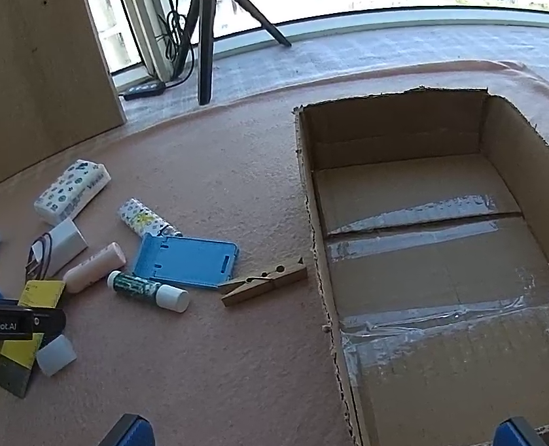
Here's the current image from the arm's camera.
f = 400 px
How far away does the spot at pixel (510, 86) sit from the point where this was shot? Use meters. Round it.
0.42 meters
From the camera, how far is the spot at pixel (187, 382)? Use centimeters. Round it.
23 centimeters
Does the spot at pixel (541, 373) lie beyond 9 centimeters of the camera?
Yes
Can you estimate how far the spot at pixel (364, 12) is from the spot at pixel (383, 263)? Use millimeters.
546 millimeters
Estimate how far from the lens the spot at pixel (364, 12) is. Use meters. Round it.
0.62 meters
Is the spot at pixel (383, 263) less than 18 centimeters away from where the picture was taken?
No
